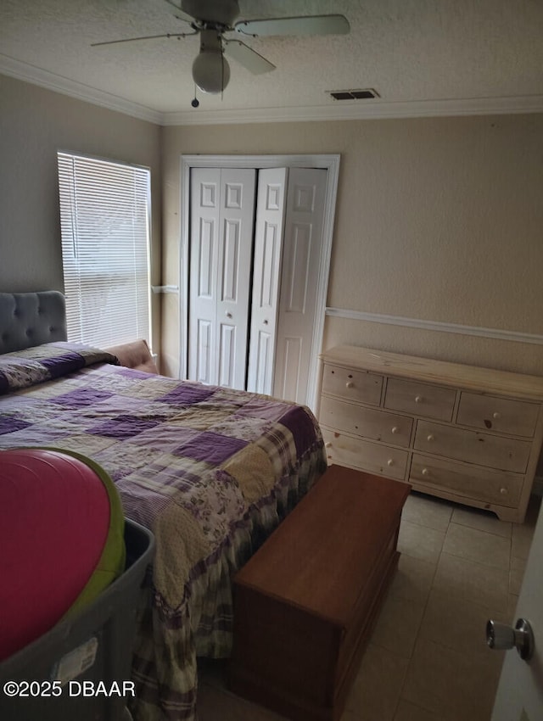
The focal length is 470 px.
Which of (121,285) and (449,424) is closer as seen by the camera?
(449,424)

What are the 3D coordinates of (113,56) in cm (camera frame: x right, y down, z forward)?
(-89, -170, 265)

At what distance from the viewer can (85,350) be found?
3053mm

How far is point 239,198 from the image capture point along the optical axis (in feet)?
12.9

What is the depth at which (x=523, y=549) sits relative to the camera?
8.83 ft

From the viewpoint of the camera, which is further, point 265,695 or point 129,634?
point 265,695

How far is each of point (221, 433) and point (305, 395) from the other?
1872mm

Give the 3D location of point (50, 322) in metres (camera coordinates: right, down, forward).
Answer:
(-1.54, -0.26, 3.29)

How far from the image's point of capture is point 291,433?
2.34 m

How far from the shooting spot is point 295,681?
5.41 ft

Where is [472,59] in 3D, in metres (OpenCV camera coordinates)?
(1.01, -1.51, 2.38)

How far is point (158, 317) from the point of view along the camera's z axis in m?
4.54

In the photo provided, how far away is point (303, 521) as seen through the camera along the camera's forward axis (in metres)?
2.01

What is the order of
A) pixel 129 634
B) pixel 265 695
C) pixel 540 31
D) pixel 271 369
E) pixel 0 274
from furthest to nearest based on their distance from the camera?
pixel 271 369, pixel 0 274, pixel 540 31, pixel 265 695, pixel 129 634

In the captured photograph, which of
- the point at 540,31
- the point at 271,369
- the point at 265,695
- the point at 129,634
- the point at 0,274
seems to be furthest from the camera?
the point at 271,369

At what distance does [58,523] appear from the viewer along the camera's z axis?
926mm

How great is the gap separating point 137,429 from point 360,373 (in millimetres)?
1587

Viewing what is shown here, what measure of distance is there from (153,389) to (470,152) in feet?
8.33

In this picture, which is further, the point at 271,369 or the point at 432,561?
the point at 271,369

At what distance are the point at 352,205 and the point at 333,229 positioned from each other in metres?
0.22

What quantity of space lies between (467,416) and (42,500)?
257 cm

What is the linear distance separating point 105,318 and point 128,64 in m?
1.91

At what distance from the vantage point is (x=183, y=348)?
451cm
